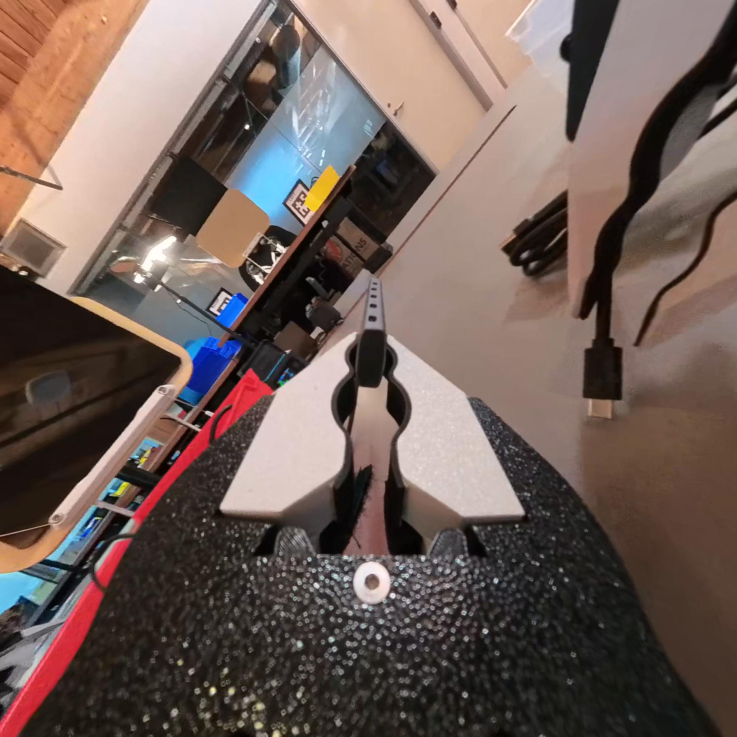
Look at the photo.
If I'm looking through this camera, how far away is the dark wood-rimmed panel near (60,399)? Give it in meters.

0.435 meters from the camera.

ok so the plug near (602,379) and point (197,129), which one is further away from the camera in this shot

That would be point (197,129).

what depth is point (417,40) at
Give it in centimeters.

The camera is 335.1 centimeters from point (417,40).

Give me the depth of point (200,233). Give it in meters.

Roughly 1.530 meters.

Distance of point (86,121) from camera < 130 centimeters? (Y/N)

N.

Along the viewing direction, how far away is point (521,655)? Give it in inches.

Point (521,655) sits about 1.7 inches away.

